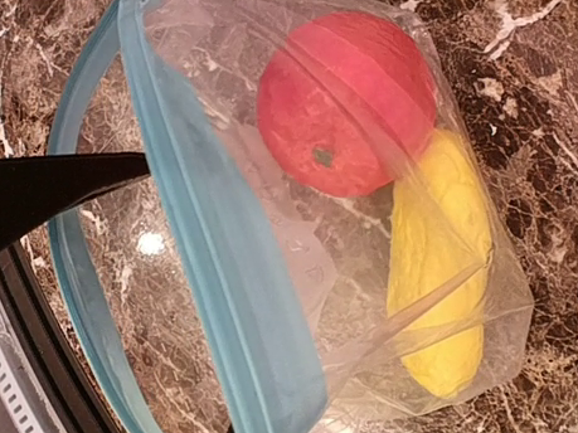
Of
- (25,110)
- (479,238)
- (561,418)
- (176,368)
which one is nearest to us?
(479,238)

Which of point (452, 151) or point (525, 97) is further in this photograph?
point (525, 97)

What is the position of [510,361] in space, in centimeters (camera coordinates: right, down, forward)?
(11.8, 7.7, 20.1)

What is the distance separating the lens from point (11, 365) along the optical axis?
313mm

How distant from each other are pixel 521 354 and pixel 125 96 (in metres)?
0.298

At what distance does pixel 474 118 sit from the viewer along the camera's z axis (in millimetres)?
211

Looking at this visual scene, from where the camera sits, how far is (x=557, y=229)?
195 mm

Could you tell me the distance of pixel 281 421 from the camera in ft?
0.242

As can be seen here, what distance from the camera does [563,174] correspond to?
195mm

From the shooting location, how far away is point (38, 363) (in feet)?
0.989

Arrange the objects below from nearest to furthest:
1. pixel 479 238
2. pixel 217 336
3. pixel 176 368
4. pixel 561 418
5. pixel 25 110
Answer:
pixel 217 336 → pixel 479 238 → pixel 561 418 → pixel 176 368 → pixel 25 110

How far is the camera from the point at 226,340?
0.073 metres

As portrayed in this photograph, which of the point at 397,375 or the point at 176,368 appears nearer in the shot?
the point at 397,375

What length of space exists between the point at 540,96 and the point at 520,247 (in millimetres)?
81

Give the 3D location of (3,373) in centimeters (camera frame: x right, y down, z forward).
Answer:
(-25.9, 14.8, 31.8)

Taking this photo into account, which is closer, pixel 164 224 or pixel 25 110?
pixel 164 224

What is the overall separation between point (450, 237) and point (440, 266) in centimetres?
1.2

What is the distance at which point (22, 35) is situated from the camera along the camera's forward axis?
32.8cm

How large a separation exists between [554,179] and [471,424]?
0.138 meters

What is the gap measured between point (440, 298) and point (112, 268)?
0.214 metres

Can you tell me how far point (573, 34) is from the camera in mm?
192

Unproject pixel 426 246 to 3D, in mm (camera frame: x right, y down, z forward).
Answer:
(55, 12, 168)

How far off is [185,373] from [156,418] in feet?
0.151
